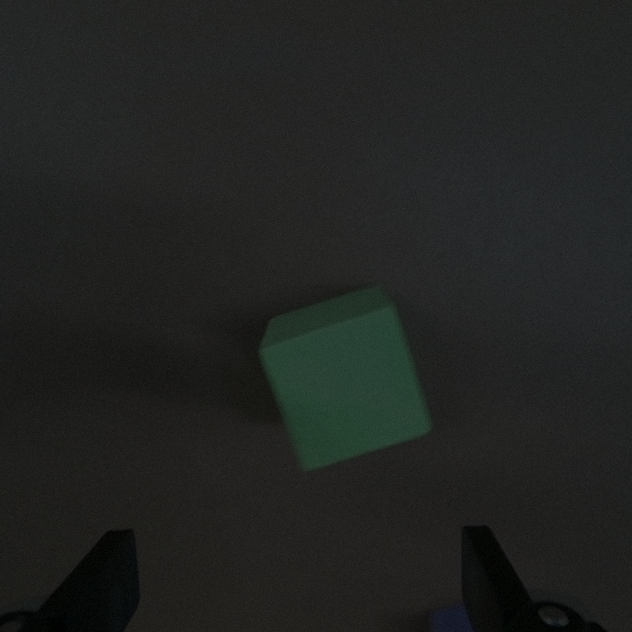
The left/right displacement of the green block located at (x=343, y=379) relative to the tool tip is 1.4cm to the right.
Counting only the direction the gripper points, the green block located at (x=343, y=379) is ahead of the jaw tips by 7.1cm.
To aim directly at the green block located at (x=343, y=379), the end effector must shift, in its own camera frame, up.
